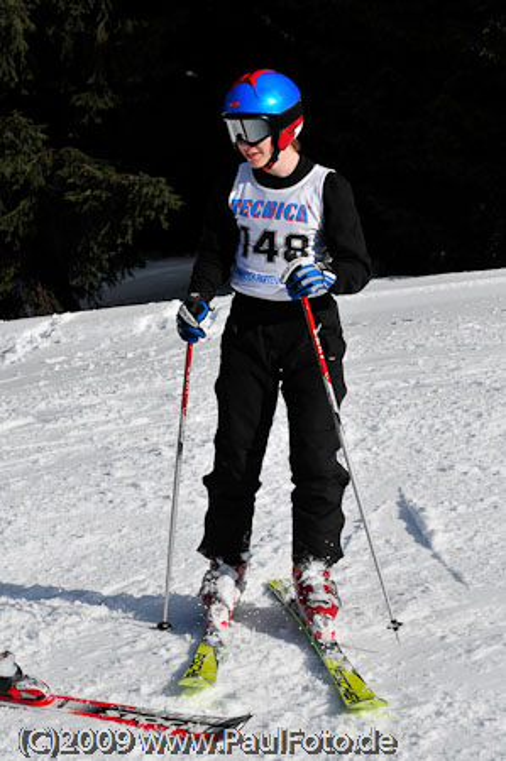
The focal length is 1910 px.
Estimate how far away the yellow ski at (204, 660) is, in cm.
691.8
